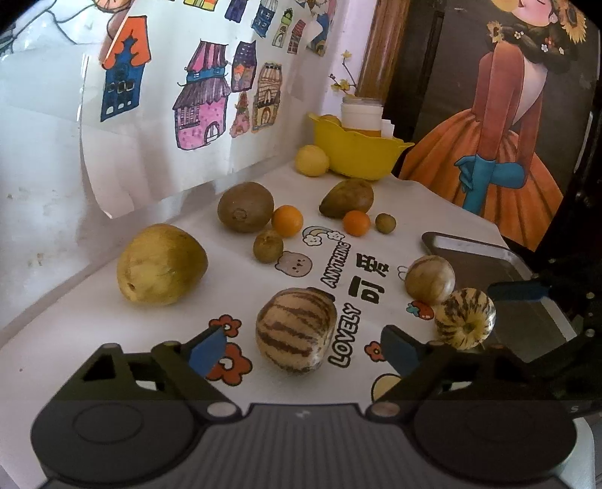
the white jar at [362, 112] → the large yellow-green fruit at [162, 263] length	460 millimeters
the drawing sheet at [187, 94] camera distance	208 millimeters
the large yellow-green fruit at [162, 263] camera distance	154 millimeters
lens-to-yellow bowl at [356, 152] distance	472 millimeters
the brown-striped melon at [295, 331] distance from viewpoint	142 millimeters
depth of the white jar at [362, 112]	463 millimeters
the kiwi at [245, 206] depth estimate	261 millimeters
